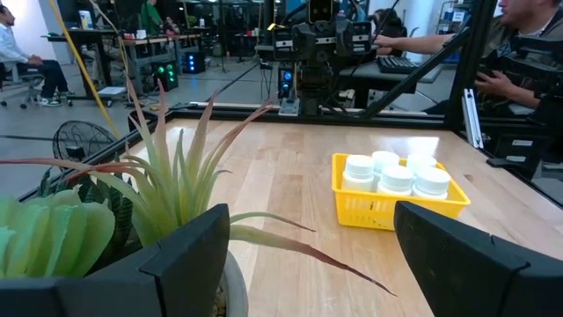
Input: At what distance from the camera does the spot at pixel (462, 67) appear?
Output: 657 mm
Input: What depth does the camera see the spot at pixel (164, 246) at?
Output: 71 mm
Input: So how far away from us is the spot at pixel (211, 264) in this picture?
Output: 86 mm
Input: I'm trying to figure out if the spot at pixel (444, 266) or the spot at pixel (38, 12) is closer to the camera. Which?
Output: the spot at pixel (444, 266)
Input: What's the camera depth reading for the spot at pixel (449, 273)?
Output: 76 mm
